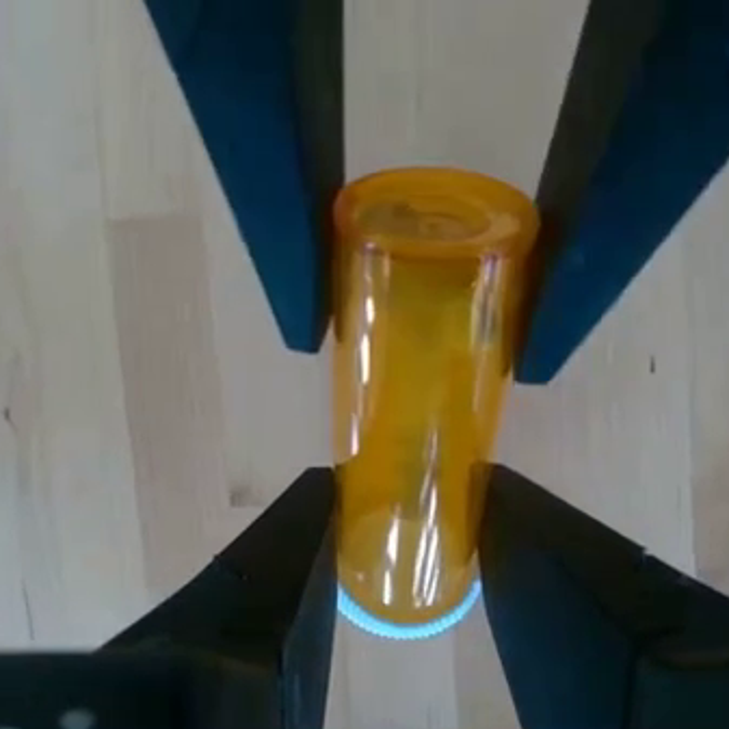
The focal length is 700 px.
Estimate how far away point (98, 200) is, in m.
0.31
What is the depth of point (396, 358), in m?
0.08
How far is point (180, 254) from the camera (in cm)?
30.1
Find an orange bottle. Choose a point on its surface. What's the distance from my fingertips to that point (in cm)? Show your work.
Where the fingertips would meet: at (403, 507), depth ≈ 10.9 cm
Orange bottle: at (435, 223), depth ≈ 7.7 cm
Ahead = object depth − fingertip depth = 7.7 − 10.9 = -3.2 cm
Right of the fingertips ≈ 0.0 cm
Down from the fingertips ≈ -3.6 cm
Straight-line distance = √(ahead² + right² + down²) = √((-3.2)² + 0.0² + (-3.6)²) = 4.8 cm
